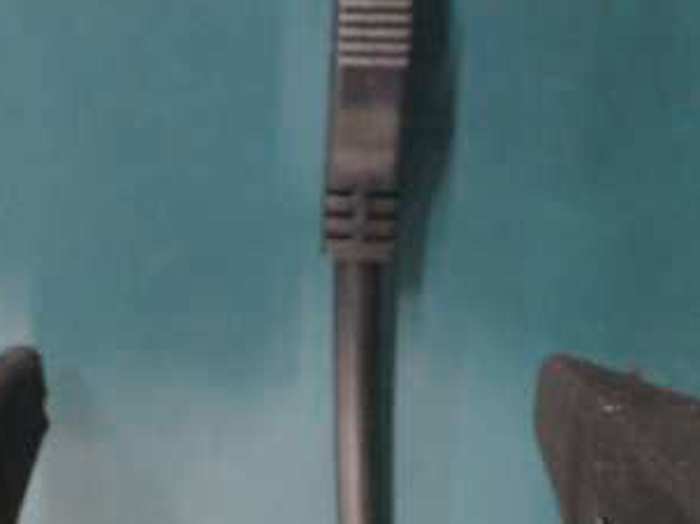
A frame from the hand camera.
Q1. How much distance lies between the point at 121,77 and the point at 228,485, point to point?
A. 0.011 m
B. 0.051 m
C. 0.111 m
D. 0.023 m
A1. B

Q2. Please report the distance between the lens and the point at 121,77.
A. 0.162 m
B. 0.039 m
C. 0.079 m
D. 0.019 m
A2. A

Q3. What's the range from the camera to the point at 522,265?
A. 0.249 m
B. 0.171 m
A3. B

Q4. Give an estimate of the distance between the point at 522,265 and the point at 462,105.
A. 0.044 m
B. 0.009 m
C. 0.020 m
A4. C

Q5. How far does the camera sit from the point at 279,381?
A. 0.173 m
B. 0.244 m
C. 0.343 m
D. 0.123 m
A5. A

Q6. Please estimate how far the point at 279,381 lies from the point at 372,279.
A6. 0.018 m

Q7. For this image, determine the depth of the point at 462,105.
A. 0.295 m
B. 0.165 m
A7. B

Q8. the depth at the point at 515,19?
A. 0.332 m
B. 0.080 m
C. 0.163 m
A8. C

